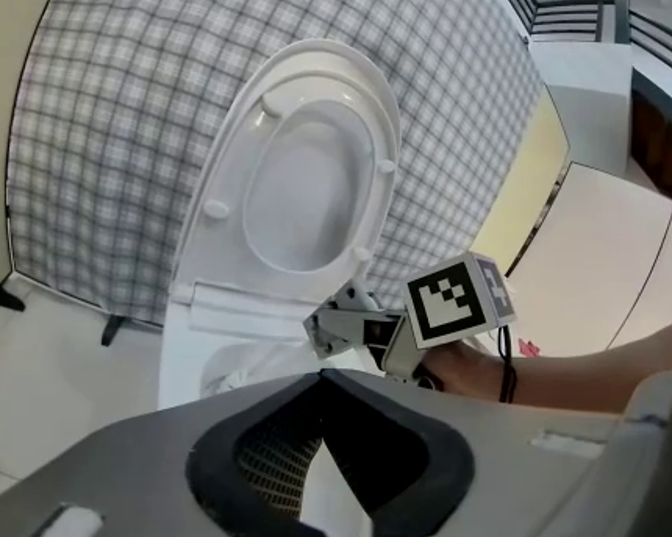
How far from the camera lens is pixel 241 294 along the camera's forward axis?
419 mm

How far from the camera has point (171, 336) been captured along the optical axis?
30.3cm

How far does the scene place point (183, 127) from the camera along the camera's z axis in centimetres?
45.2

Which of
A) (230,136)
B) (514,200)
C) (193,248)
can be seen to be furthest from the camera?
(514,200)

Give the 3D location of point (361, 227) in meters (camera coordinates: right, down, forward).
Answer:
(0.053, -0.084, 0.474)

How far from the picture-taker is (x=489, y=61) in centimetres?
66.6

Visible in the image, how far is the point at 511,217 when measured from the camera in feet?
4.064

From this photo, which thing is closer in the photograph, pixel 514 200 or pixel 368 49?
pixel 368 49

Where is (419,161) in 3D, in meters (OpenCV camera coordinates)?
(0.303, -0.374, 0.770)

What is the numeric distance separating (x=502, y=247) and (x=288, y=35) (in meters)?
1.555

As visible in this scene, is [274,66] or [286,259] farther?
[286,259]

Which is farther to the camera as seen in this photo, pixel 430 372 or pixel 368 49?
pixel 368 49

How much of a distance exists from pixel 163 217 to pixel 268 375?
50.5 cm

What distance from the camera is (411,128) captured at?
0.689m

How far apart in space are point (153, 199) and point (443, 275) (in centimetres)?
69.0

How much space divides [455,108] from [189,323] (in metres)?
1.031

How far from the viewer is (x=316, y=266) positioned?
0.483 m

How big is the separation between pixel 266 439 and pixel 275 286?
1.263 feet

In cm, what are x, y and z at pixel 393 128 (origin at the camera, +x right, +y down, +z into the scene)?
(11.8, -27.4, 41.8)

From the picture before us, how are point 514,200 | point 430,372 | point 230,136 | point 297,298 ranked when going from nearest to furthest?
point 430,372 < point 230,136 < point 297,298 < point 514,200

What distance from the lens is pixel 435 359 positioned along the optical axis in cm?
20.5

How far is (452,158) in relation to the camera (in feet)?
2.710

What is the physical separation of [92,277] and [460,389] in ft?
3.043
